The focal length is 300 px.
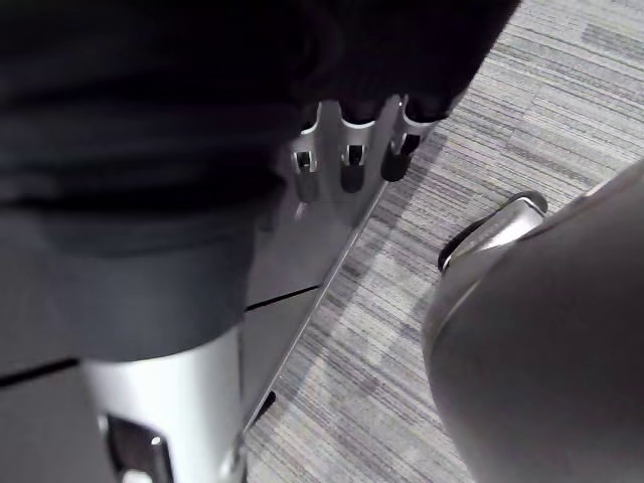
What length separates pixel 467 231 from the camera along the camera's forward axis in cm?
59.1

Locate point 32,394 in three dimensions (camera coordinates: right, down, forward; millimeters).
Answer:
(-96, 48, 103)

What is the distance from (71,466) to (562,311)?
0.213 meters

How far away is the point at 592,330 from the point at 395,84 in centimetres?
13.7

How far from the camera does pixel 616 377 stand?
117 millimetres

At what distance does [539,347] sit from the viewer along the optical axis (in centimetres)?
10.5

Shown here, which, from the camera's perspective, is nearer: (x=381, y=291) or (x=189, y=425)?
(x=189, y=425)

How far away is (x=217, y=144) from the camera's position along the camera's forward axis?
0.161ft

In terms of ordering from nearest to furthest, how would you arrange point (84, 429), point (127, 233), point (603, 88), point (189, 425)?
point (127, 233) < point (189, 425) < point (84, 429) < point (603, 88)

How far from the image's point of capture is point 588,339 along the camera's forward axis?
0.123 m

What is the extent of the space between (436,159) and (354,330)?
393 mm

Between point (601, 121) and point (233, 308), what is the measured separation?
721mm

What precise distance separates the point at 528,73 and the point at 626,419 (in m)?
0.657

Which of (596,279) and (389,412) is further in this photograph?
(389,412)

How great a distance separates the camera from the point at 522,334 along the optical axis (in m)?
0.112

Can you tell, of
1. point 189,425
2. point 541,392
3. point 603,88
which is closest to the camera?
point 189,425

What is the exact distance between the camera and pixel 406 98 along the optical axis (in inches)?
3.87

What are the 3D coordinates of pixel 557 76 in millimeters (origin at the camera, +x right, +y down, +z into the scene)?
(438, -316, 543)

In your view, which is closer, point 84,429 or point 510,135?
point 84,429

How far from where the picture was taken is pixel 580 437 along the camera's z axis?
0.417ft

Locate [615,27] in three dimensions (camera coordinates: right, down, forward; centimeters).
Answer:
(52.6, -39.4, 51.2)

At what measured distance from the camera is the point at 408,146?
0.143 metres

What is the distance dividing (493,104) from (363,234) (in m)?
0.346
